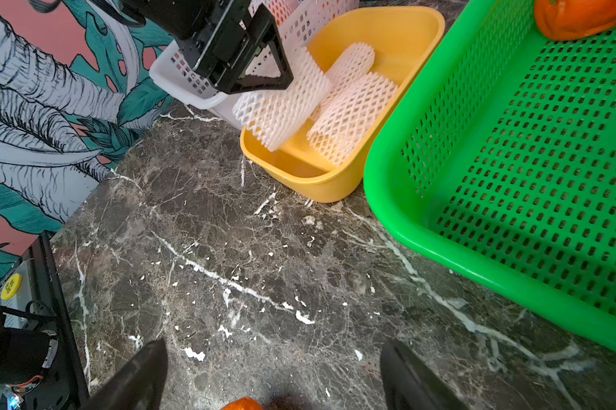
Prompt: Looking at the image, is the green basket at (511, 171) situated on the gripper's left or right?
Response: Right, that's it.

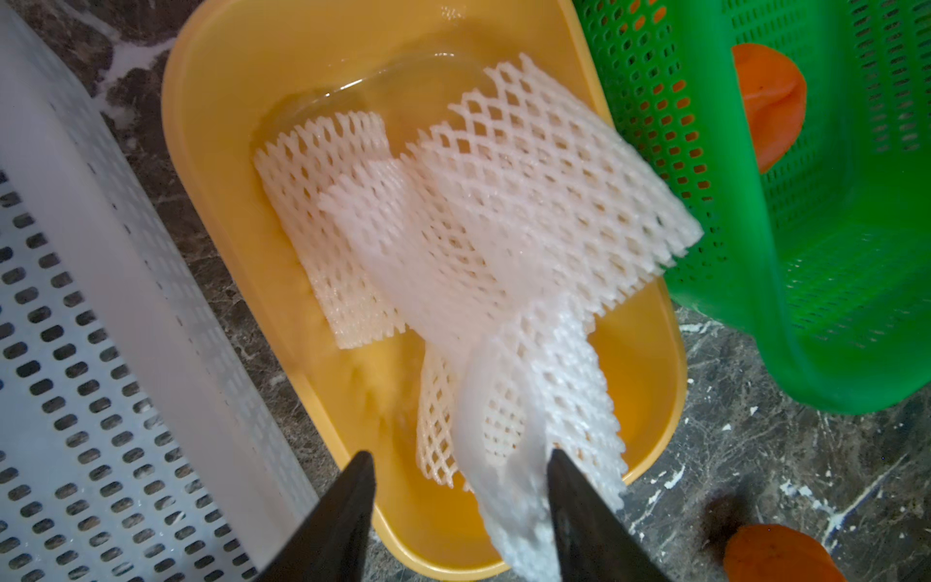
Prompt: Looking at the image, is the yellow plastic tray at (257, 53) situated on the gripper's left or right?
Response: Left, that's it.

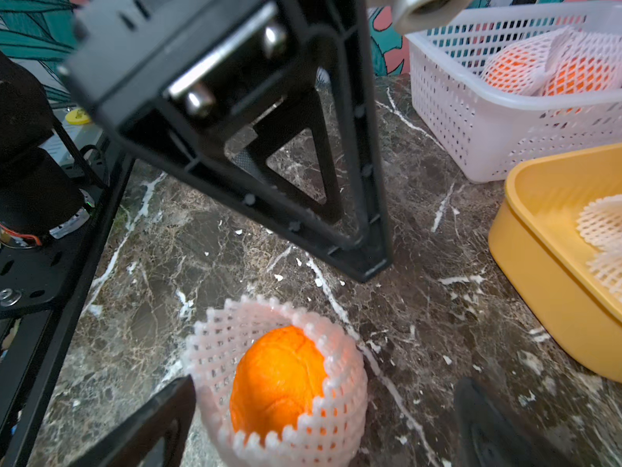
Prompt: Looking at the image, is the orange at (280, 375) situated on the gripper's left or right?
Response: Left, that's it.

